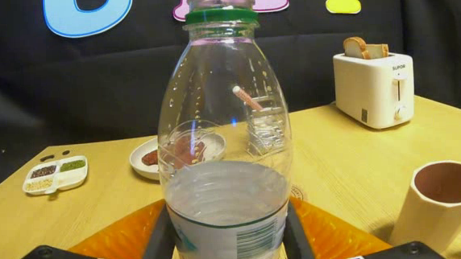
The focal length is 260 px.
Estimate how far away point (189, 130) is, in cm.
9.9
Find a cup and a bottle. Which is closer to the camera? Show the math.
Cup: pixel (450, 185), depth ≈ 18.1 cm
Bottle: pixel (224, 125), depth ≈ 9.8 cm
Depths: 9.8 < 18.1
Closer to the camera: bottle
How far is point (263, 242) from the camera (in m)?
0.103
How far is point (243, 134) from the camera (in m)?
0.099
